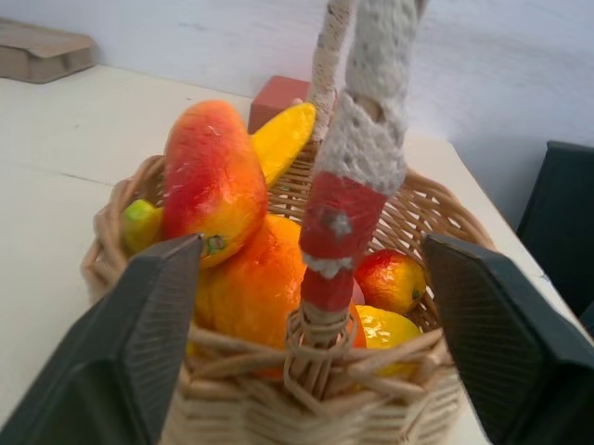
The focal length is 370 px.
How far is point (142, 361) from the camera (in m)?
0.061
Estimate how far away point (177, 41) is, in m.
0.648
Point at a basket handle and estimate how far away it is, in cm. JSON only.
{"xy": [359, 169], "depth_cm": 6.9}
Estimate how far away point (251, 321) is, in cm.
14.4
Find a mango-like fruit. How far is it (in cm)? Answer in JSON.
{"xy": [215, 198], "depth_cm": 15.1}
